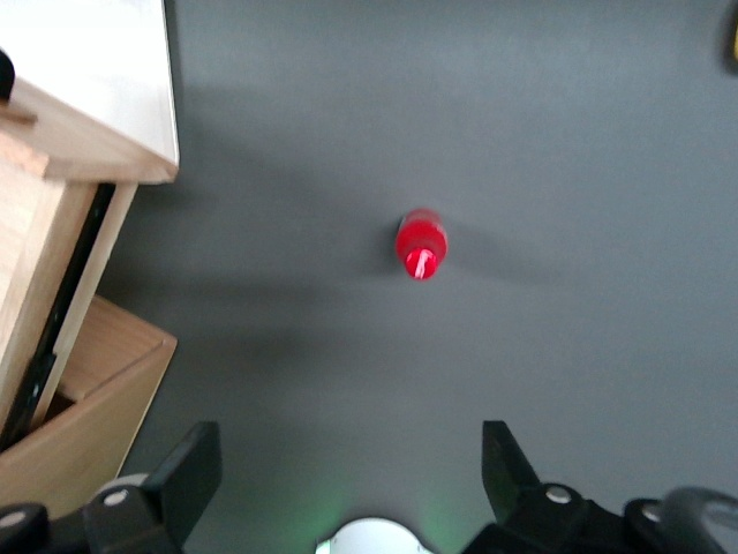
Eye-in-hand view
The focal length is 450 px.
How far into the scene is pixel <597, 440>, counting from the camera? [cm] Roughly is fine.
61

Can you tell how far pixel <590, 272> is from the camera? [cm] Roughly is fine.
55

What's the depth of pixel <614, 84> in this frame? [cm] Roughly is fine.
49

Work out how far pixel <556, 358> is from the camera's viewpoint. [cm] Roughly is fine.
58

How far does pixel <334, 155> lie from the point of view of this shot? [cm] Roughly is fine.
54

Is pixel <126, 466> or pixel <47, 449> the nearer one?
pixel <47, 449>

